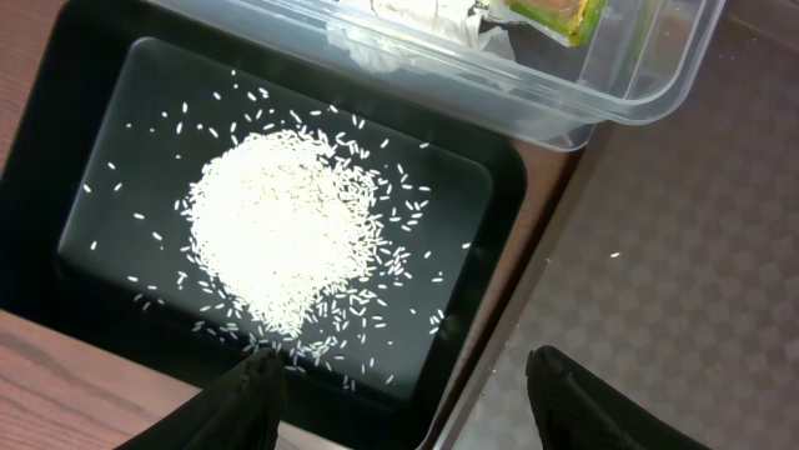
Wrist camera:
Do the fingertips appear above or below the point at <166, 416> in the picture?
above
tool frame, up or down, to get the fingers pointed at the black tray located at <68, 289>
down
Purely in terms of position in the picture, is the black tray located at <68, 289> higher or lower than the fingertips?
higher
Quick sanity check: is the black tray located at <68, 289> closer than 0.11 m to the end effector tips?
no
